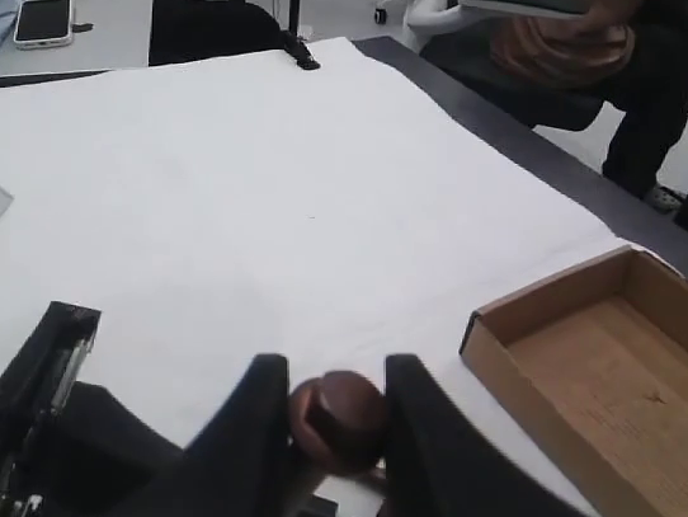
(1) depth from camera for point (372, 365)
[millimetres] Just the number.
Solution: 390
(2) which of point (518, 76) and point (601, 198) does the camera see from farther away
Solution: point (518, 76)
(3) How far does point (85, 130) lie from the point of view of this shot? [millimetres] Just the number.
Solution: 544
